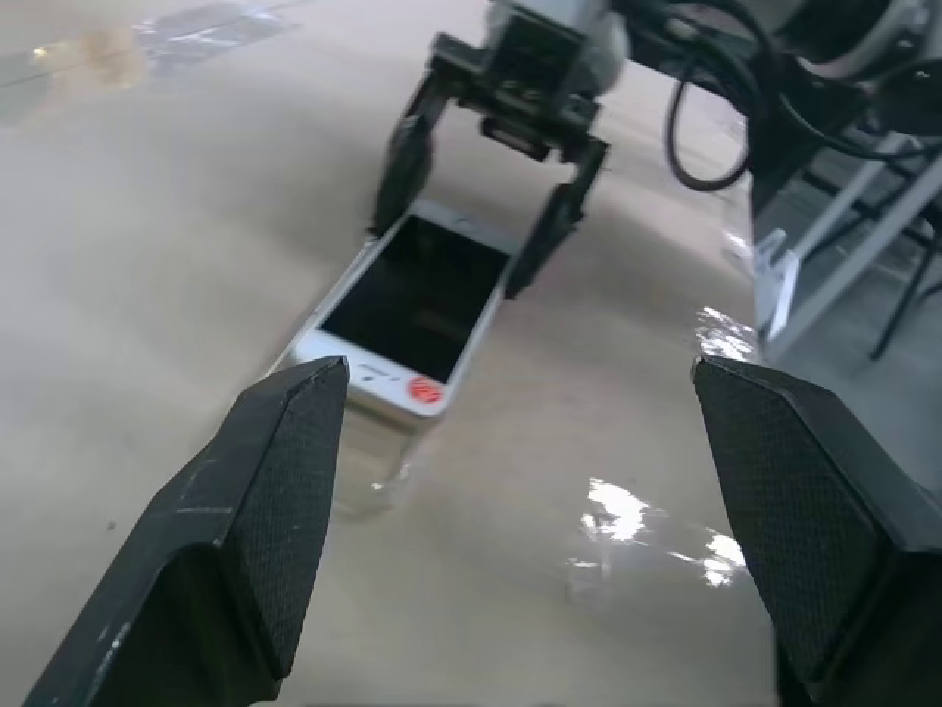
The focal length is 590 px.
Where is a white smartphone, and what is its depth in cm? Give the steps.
Pixel: (414, 305)
Edge pixels: (346, 273), (480, 342)
Span in the image = √((480 - 346)² + (342 - 273)²) = 151 px
Physical span ≈ 5.8 cm
Distance from the camera = focal length × physical span / span in the image = 590 × 5.8 / 151 = 22.7 cm
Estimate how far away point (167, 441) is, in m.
0.164
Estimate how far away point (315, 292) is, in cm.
21.8
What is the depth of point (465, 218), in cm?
27.0
